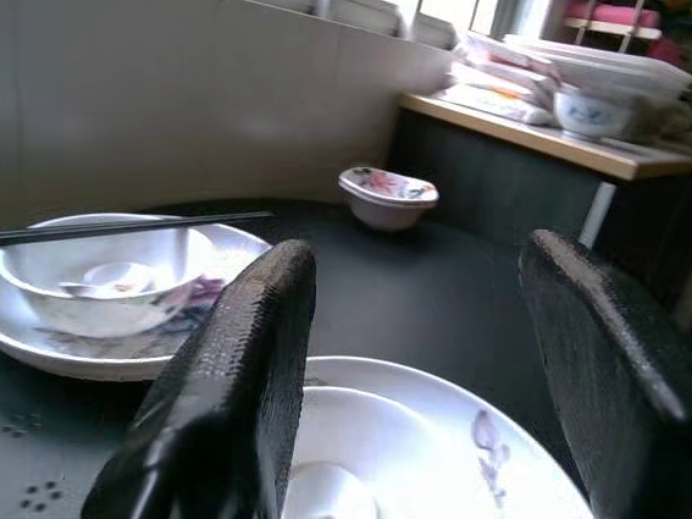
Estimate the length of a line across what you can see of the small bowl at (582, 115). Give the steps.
Real size ≈ 10.1 cm
Edges: (554, 109), (625, 126)
Size in the image = √((625 - 554)² + (126 - 109)²) = 73 px
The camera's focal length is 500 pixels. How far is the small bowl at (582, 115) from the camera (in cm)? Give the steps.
Distance = focal length · real size / size in the image = 500 · 10.1 / 73 = 69.2 cm
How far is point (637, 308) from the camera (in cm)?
6.8
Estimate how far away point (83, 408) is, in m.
0.281
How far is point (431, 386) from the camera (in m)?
0.302
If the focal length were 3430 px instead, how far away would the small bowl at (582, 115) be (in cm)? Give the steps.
Distance = focal length · real size / size in the image = 3430 · 10.1 / 73 = 474.6 cm
